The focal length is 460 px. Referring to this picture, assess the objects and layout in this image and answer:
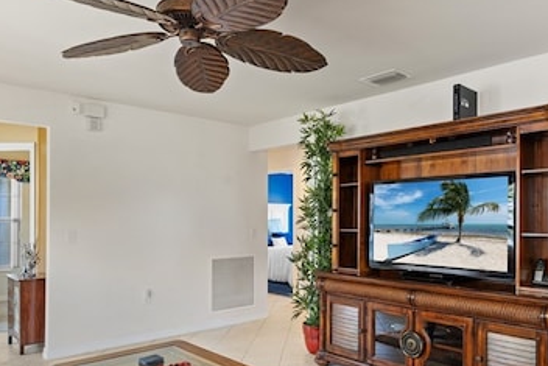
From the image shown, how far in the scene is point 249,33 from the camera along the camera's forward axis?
6.85 feet

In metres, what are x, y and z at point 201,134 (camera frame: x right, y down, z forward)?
(-0.82, -0.54, 5.41)

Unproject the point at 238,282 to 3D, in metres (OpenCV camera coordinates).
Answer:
(-0.42, 1.24, 5.62)

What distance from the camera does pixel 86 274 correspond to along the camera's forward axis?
453 cm

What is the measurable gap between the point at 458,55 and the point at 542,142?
83 centimetres

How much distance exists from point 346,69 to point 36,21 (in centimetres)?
205

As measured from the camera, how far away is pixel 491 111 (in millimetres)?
3422

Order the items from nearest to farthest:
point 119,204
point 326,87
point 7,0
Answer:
point 7,0 → point 326,87 → point 119,204

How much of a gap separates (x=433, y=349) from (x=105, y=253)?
3.24m

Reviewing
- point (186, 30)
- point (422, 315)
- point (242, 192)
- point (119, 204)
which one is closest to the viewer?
point (186, 30)

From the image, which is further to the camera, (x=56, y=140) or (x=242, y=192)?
(x=242, y=192)

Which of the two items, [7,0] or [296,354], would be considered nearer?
[7,0]

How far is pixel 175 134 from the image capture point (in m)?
5.22

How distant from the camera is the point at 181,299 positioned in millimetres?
5129

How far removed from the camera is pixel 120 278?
4.73 m

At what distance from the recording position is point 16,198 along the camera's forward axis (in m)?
6.88

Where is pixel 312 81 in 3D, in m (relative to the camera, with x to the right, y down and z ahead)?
(0.33, -0.83, 3.86)

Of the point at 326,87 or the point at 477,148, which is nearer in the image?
the point at 477,148

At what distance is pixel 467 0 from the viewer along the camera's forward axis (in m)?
2.42

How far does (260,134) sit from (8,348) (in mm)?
3454

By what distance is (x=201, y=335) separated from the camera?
4982mm

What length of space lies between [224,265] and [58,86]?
2.60 meters

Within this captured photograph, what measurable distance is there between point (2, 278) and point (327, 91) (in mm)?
5644
